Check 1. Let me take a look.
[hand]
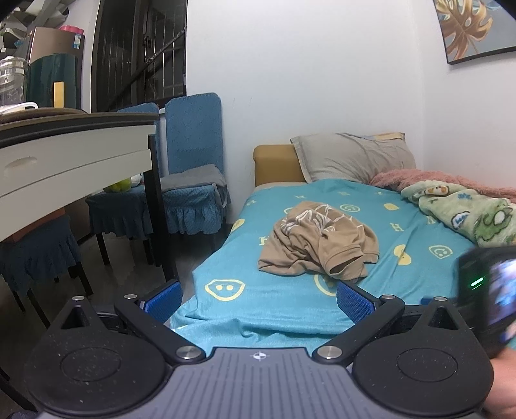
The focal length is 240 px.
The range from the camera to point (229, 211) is 161 cm.
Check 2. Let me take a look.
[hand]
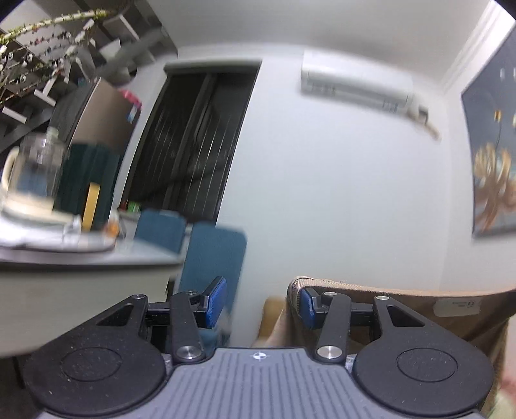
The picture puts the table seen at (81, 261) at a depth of 38 cm.
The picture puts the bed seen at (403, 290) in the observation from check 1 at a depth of 38 cm.
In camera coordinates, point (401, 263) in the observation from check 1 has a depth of 47 cm.
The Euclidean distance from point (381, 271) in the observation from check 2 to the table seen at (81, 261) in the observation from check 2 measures 146 cm.
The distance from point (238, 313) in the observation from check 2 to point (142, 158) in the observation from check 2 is 152 cm.
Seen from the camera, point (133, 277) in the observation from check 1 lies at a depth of 119 cm.
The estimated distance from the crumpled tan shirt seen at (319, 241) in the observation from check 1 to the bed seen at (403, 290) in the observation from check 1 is 20 cm.
